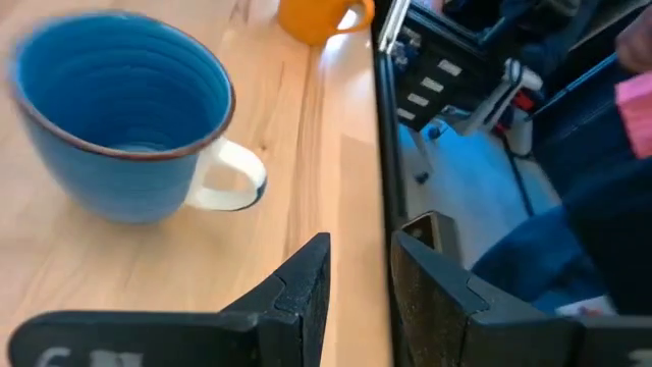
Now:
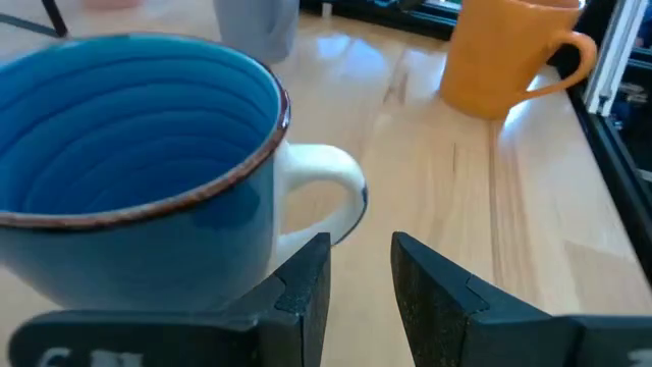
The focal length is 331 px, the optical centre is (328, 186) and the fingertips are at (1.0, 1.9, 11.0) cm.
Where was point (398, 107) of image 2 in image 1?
[243, 25]
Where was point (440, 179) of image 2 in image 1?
[270, 88]
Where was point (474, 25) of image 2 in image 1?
out of view
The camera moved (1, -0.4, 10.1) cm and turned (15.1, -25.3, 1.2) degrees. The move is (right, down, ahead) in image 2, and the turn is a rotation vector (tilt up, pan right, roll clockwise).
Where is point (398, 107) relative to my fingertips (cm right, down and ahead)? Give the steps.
Match in image 1: (243, 25)
Lens distortion: small, but the shift is too small to rely on once the turn is undone
Estimated depth ≈ 30.1 cm
Right of the camera = (x − centre x) × depth / focal length = (398 − 328) × 30.1 / 331 = 6.4 cm
Down from the camera = (y − centre y) × depth / focal length = (107 − 186) × 30.1 / 331 = -7.2 cm
From the fingertips = (right, down, depth) − fingertips = (6.4, -7.2, 30.1) − (1.0, 1.9, 11.0) = (5.4, -9.1, 19.1) cm
Between the fingers? no
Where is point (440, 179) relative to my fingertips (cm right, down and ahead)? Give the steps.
Match in image 1: (270, 88)
Lens distortion: small, but the shift is too small to rely on once the turn is undone
Estimated depth ≈ 23.7 cm
Right of the camera = (x − centre x) × depth / focal length = (440 − 328) × 23.7 / 331 = 8.0 cm
Down from the camera = (y − centre y) × depth / focal length = (179 − 186) × 23.7 / 331 = -0.5 cm
From the fingertips = (right, down, depth) − fingertips = (8.0, -0.5, 23.7) − (1.0, 1.9, 11.0) = (7.0, -2.4, 12.7) cm
Between the fingers? no
